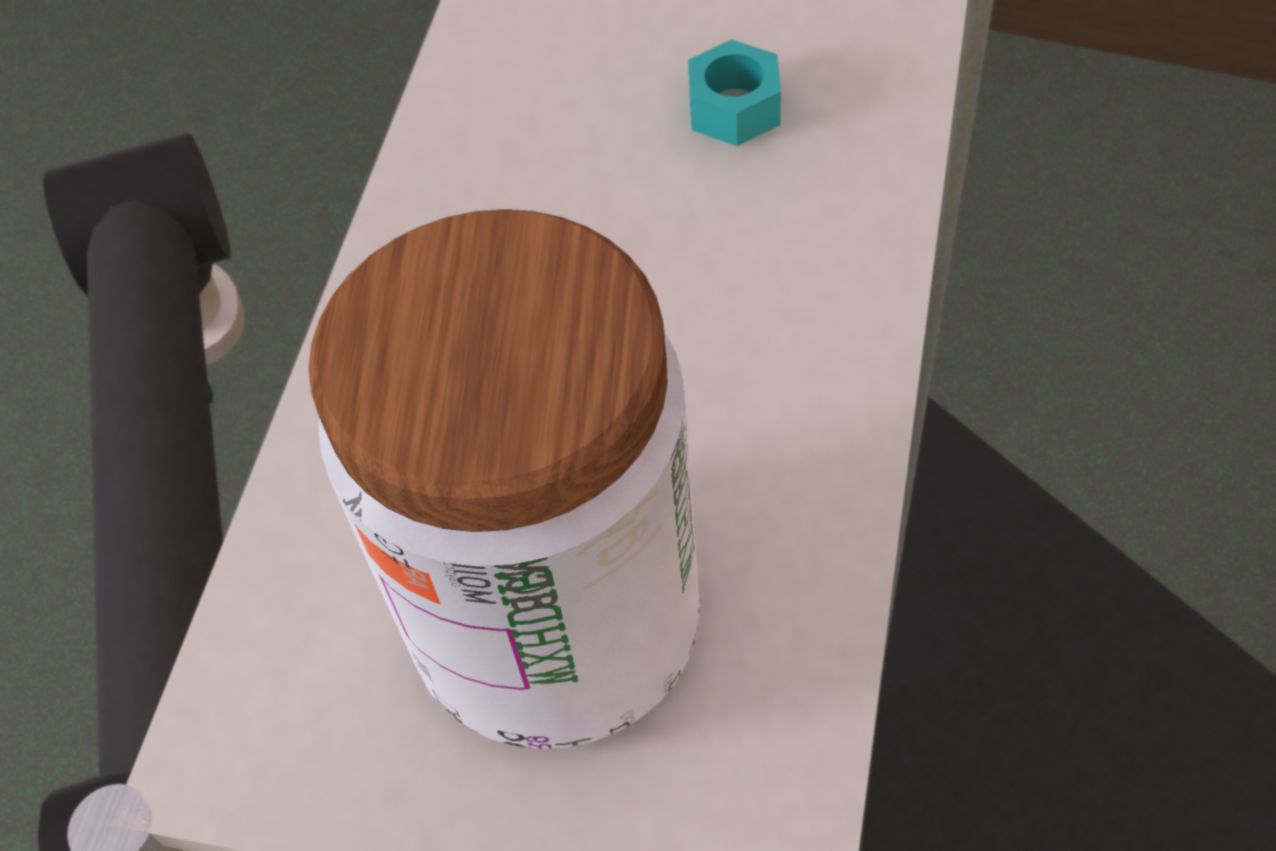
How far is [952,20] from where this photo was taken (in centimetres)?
45.1

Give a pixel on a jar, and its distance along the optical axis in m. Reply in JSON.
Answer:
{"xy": [515, 469], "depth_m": 0.242}

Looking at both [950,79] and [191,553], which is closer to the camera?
[950,79]

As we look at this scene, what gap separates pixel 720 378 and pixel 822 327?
0.031 meters

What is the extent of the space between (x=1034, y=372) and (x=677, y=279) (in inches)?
73.52

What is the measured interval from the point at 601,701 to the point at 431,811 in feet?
0.160

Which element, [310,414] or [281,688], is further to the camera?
[310,414]

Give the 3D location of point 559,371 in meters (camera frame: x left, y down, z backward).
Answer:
(0.013, -0.009, -0.253)

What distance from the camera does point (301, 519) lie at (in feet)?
1.214

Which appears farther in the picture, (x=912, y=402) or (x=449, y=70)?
(x=449, y=70)

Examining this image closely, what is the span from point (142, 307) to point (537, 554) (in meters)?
0.565

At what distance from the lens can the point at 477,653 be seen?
0.288 m

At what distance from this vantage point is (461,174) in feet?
1.410

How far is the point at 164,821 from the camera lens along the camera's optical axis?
33.0cm

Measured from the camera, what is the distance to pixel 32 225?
8.123 feet

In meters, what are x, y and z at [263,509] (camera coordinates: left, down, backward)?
(0.093, 0.021, -0.372)

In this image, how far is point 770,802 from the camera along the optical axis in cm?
32.3

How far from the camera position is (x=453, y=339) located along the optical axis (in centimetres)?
25.8
